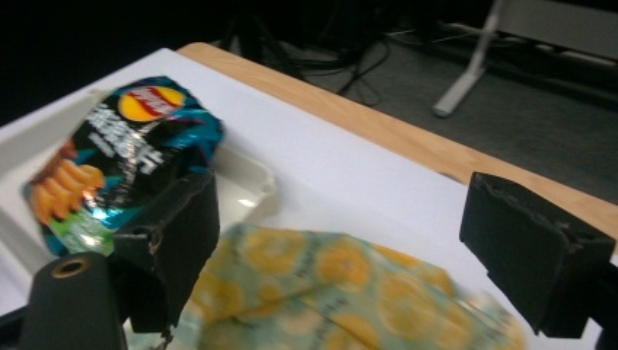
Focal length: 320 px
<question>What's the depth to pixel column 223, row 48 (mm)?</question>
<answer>1476 mm</answer>
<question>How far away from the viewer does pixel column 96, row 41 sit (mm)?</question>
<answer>1049 mm</answer>
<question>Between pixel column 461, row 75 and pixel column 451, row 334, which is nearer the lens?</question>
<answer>pixel column 451, row 334</answer>
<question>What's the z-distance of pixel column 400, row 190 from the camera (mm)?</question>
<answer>358 mm</answer>
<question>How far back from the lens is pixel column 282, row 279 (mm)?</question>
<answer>253 mm</answer>
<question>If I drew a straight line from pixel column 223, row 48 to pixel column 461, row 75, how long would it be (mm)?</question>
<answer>1167 mm</answer>
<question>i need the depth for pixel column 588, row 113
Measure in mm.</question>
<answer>1361 mm</answer>
